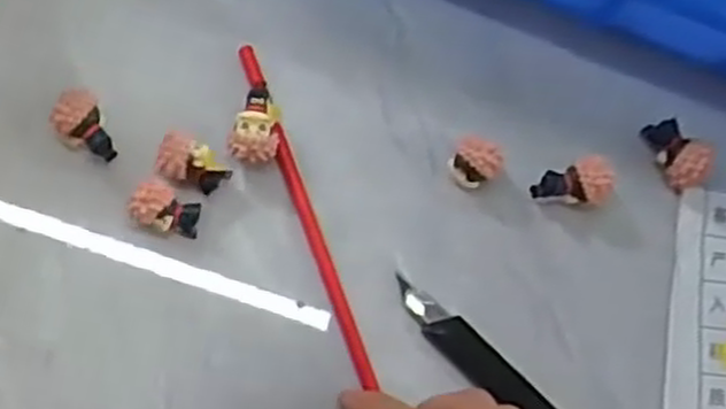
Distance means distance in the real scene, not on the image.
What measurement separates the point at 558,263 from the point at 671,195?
0.059m

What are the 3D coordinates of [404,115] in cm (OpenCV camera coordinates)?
(1.7, -3.8, 39.7)

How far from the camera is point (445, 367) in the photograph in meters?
0.363

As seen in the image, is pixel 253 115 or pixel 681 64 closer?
pixel 253 115

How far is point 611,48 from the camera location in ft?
1.390

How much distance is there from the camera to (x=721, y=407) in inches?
15.42

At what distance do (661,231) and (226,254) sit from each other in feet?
0.614

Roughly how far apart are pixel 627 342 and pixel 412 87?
141mm

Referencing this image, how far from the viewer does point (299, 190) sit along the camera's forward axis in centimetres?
37.2

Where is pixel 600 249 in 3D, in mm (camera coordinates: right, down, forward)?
(99, 20, 400)

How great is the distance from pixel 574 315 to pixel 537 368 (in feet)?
0.090

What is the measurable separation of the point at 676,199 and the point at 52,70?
0.896 feet

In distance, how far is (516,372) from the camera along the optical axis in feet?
1.216

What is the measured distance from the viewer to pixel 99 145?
35.1 cm

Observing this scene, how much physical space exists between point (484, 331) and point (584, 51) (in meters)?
0.136

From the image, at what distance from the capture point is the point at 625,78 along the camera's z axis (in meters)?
0.422

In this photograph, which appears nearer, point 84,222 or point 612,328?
point 84,222

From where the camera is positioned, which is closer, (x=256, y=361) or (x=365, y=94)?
(x=256, y=361)

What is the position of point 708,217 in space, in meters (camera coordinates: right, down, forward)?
(0.145, 0.007, 0.412)

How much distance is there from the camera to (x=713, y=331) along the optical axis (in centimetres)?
40.2

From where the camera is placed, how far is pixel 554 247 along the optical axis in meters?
0.397
